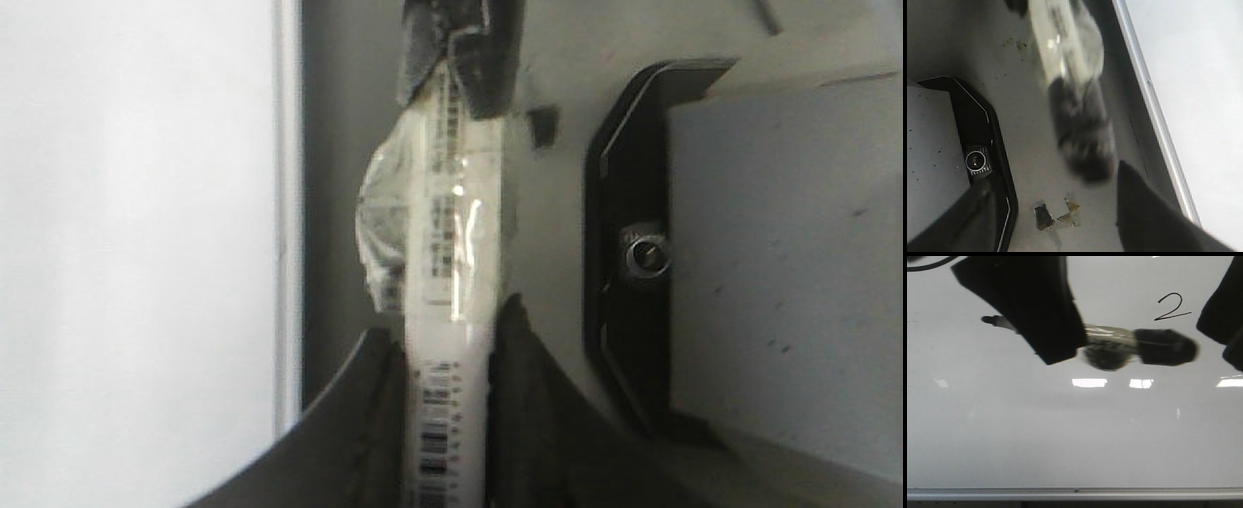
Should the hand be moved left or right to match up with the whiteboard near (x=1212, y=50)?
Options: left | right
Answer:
right
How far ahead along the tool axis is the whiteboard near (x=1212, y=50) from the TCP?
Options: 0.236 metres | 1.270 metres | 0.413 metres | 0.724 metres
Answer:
0.236 metres
